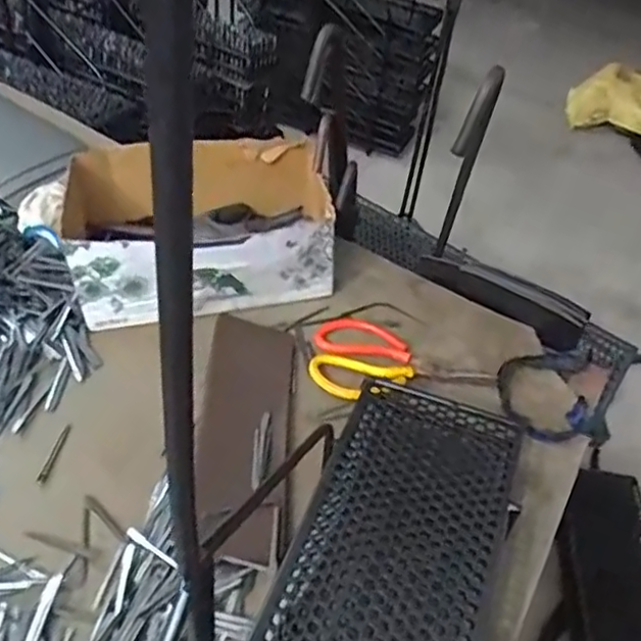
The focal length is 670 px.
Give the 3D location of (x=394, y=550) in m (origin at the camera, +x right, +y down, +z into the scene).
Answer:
(0.053, 0.166, 0.481)

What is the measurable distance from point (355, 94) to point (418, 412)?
1.852 metres

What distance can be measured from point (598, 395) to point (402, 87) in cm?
168.4

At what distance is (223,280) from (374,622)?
391 mm

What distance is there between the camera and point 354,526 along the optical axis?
49.9 centimetres

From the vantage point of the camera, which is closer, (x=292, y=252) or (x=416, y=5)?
(x=292, y=252)

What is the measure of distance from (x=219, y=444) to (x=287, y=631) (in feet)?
0.653

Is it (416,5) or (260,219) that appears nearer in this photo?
(260,219)

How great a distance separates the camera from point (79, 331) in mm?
719

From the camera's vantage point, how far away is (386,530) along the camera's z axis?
49.5 centimetres

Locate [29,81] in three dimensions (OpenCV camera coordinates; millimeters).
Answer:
(-518, -426, 1185)

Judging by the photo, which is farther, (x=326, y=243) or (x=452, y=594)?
(x=326, y=243)

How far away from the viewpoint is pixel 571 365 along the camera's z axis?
0.700m

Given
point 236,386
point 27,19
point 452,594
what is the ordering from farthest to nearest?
point 27,19, point 236,386, point 452,594

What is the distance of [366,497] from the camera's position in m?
0.518

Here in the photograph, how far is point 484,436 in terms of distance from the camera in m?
0.566

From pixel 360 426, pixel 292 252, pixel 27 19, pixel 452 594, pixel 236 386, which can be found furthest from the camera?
pixel 27 19

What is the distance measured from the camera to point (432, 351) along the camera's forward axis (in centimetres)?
73.9

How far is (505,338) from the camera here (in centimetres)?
77.5

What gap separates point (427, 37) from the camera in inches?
88.40

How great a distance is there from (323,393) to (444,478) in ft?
0.566

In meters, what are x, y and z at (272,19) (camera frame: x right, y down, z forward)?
(-0.187, -1.157, 2.565)

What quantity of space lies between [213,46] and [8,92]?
0.510 metres
